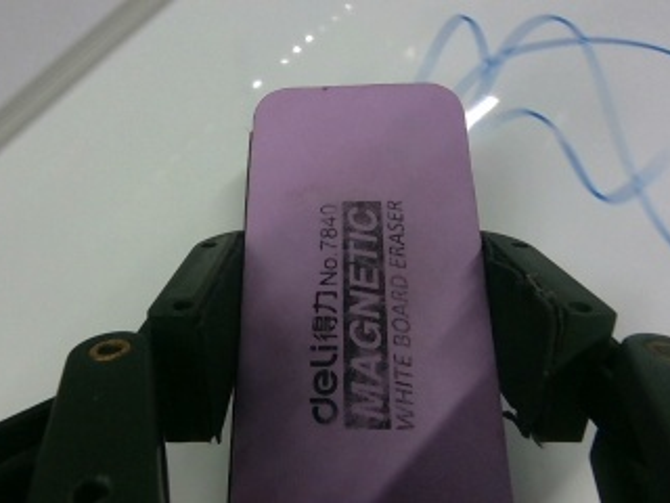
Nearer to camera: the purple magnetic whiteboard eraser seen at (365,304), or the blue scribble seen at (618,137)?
The purple magnetic whiteboard eraser
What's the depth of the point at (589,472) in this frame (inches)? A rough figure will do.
~4 inches
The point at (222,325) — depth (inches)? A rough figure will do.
~3 inches
